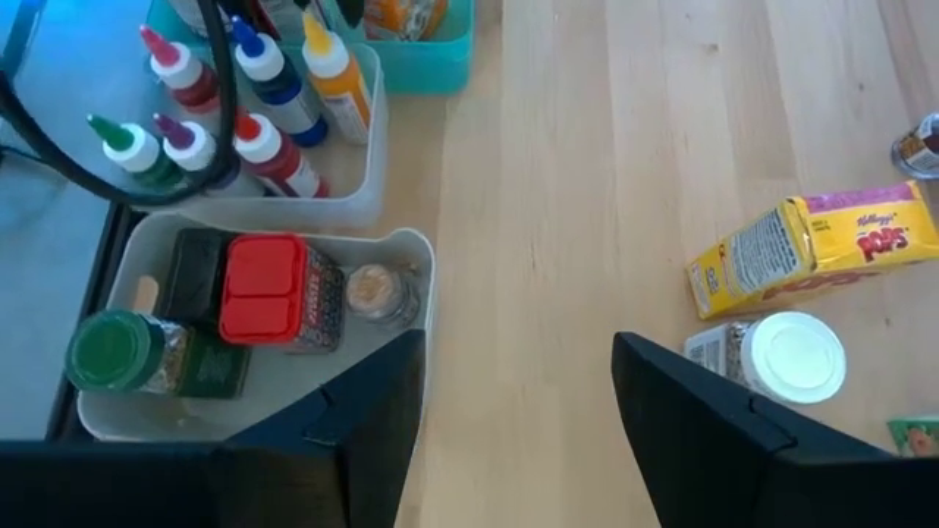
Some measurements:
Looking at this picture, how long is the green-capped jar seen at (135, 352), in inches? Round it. Approximately 4 in
